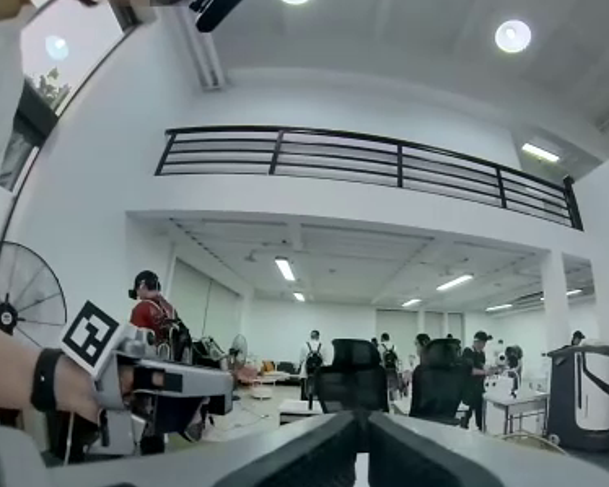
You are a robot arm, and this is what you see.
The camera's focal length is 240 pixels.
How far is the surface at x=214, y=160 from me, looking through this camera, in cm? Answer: Approx. 323.4 centimetres.
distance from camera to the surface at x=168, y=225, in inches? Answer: Approx. 144.6 inches.
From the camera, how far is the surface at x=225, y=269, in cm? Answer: Approx. 561.6 centimetres.
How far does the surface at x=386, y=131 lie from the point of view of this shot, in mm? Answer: Approx. 3358 millimetres.
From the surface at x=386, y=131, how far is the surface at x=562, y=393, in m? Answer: Approx. 3.972 metres.
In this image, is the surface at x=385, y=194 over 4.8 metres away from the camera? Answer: No.
